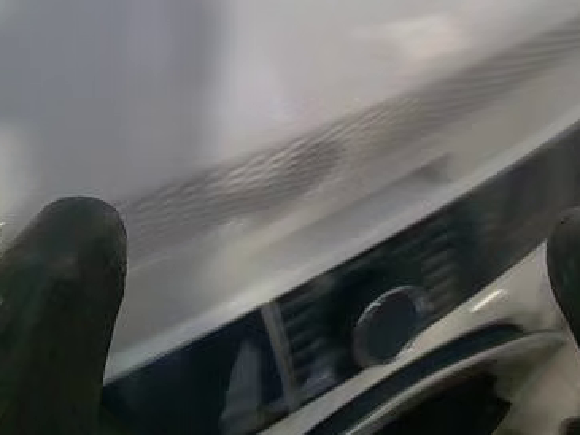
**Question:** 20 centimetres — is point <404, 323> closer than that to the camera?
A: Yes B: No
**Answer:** B

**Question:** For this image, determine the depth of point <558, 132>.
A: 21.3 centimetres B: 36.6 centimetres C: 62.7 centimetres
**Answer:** B

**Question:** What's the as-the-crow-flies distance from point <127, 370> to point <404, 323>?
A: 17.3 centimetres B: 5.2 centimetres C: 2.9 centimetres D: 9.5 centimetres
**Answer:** A

